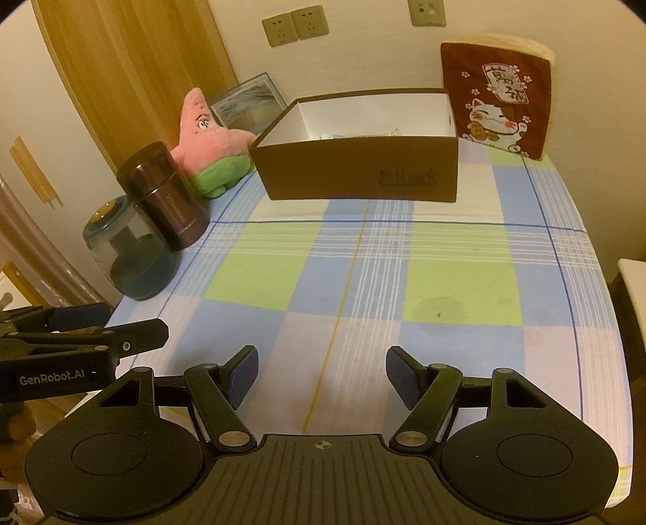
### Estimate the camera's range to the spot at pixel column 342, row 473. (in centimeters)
4.8 centimeters

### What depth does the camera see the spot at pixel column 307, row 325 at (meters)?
0.368 meters

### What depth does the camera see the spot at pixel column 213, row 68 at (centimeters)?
63.1 centimeters

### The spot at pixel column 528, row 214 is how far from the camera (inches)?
15.4 inches

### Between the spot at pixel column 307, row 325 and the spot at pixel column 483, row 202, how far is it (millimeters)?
340 millimeters

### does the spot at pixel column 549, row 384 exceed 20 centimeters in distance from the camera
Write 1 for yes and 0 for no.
1

